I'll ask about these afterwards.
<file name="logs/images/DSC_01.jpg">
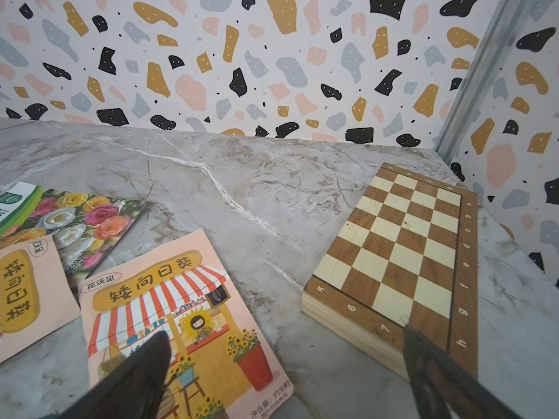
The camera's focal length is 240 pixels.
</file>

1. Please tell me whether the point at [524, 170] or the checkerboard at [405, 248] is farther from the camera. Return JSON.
{"result": "point at [524, 170]"}
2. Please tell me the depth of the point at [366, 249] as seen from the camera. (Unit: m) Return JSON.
{"result_m": 0.218}
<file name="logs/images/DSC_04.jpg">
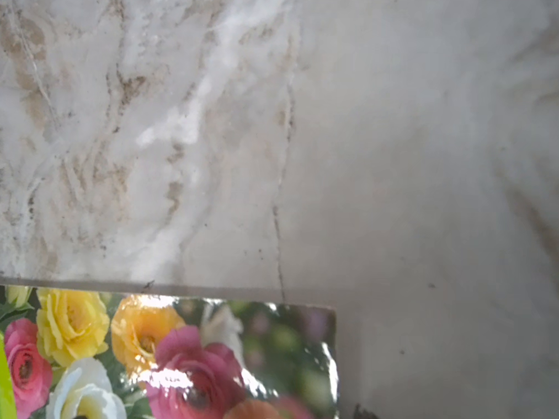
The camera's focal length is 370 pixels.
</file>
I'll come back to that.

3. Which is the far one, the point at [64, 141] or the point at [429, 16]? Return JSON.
{"result": "point at [64, 141]"}
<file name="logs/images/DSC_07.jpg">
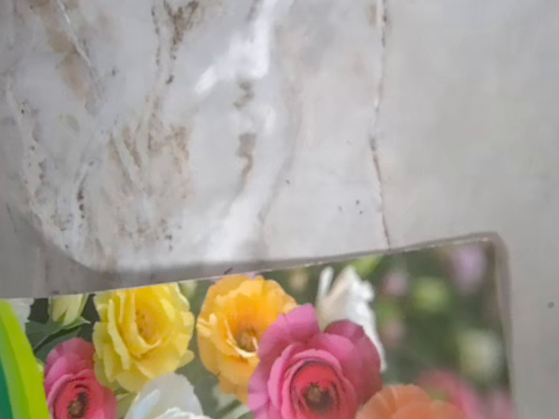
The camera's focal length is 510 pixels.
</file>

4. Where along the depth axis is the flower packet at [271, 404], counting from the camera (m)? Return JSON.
{"result_m": 0.114}
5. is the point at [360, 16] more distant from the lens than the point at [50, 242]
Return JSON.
{"result": false}
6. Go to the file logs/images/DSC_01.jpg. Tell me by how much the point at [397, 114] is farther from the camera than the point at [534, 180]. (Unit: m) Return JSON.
{"result_m": 0.135}
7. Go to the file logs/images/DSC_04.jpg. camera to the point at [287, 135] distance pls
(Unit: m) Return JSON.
{"result_m": 0.118}
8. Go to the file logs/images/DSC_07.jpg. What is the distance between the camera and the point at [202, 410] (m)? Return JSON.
{"result_m": 0.125}
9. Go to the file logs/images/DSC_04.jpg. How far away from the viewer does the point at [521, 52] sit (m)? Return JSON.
{"result_m": 0.108}
